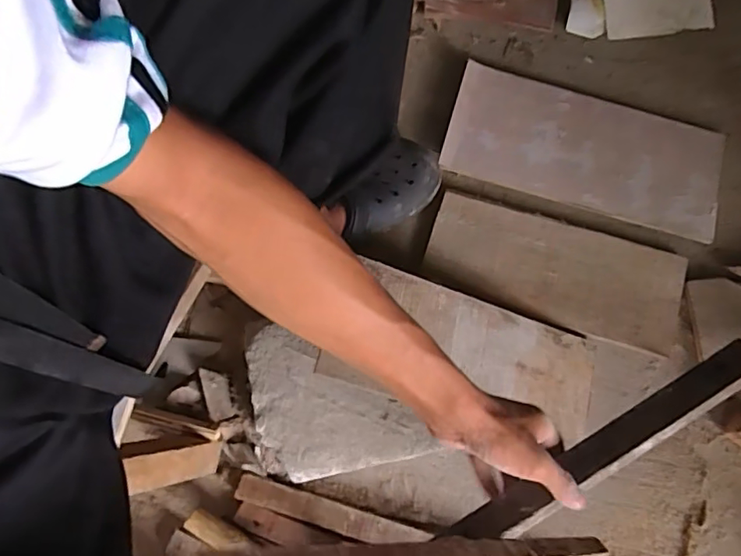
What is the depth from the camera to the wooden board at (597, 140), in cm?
78.2
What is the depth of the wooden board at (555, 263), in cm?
74.4
